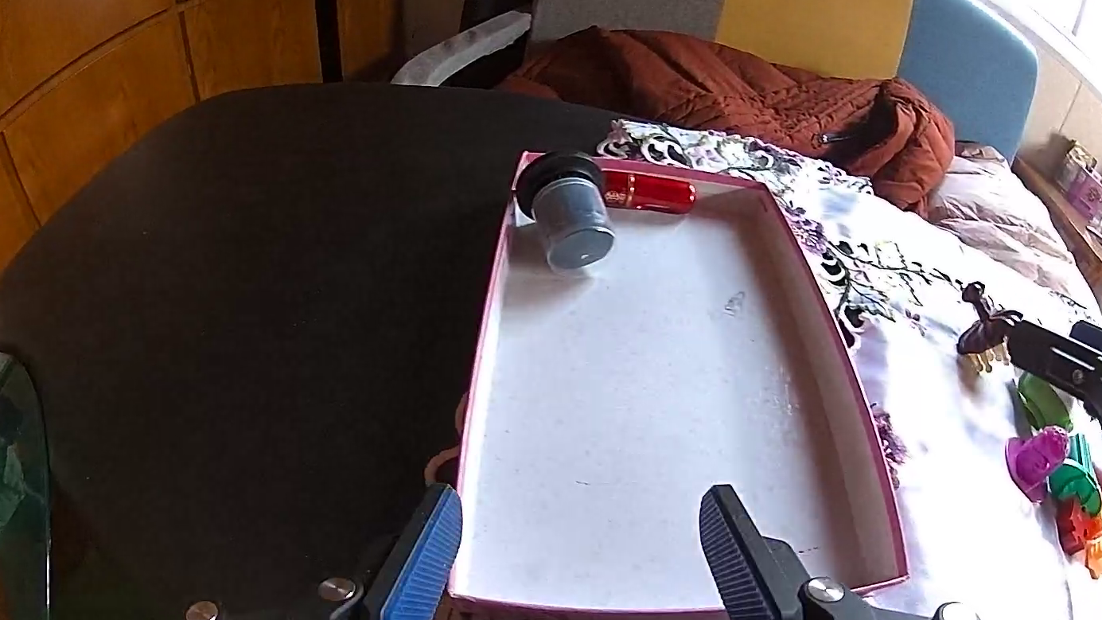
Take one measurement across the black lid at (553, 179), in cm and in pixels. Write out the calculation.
Real size ≈ 5.3 cm
Edge pixels: (515, 193), (597, 165)
Apparent size = √((597 − 515)² + (193 − 165)²) = 87 px
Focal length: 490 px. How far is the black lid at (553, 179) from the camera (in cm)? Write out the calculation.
Depth = focal length × real size ÷ apparent size = 490 × 5.3 ÷ 87 = 29.9 cm
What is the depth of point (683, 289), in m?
0.291
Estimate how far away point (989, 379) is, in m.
0.292
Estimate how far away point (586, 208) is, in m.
0.266
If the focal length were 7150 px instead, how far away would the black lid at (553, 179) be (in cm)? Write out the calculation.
Depth = focal length × real size ÷ apparent size = 7150 × 5.3 ÷ 87 = 435.6 cm
